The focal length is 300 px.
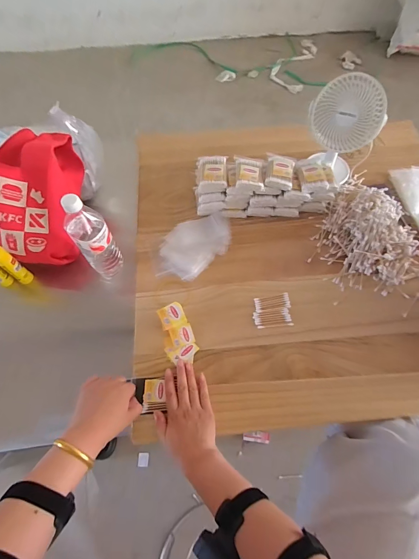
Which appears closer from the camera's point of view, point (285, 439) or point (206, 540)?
point (206, 540)

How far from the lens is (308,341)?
1.903 feet

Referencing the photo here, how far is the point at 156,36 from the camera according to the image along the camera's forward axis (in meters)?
1.851

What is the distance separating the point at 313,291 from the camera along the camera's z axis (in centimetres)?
62.2

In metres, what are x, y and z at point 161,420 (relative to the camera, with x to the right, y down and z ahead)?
(-0.081, 0.240, 0.509)

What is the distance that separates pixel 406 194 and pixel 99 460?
3.682ft

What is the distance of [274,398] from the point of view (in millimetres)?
534

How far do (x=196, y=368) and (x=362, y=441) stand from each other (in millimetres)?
305

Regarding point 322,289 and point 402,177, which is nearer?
point 322,289

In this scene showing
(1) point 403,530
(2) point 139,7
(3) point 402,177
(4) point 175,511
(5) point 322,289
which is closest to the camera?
(1) point 403,530

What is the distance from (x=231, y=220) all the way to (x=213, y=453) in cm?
47.8

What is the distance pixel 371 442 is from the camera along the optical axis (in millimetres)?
468

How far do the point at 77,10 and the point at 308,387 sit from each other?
87.21 inches

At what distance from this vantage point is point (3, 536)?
0.304 m

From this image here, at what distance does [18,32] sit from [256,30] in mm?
1349

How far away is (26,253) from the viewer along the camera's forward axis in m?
0.655

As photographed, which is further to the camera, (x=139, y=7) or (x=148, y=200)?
(x=139, y=7)

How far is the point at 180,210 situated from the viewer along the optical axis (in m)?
0.726

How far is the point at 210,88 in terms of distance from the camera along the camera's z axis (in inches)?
67.98

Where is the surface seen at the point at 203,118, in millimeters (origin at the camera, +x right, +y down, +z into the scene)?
(-25, -813, 1598)

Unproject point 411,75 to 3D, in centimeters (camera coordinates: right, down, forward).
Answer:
(110.3, -110.7, 167.6)

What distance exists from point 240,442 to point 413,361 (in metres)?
0.602

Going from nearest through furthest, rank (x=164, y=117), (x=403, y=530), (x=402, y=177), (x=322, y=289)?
(x=403, y=530)
(x=322, y=289)
(x=402, y=177)
(x=164, y=117)
